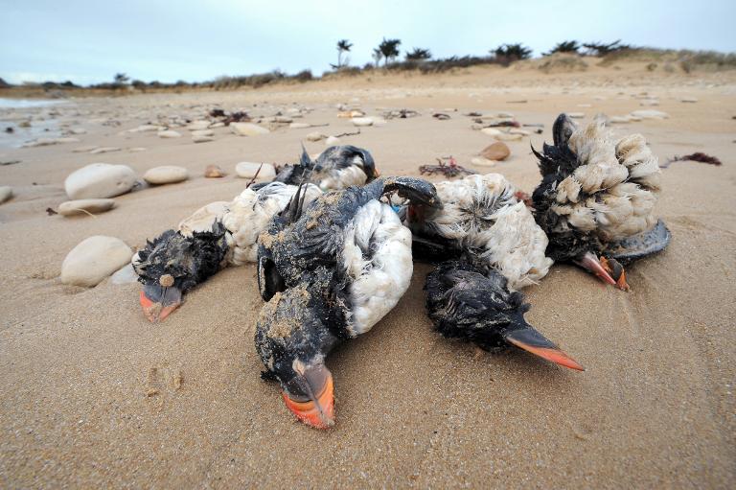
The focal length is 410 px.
Measured point to point, the pebble at (x=100, y=181) and the stone at (x=94, y=260) are 33.3 cm apart.
The physical length of the pebble at (x=100, y=181) comes to roughly 13.0 cm.
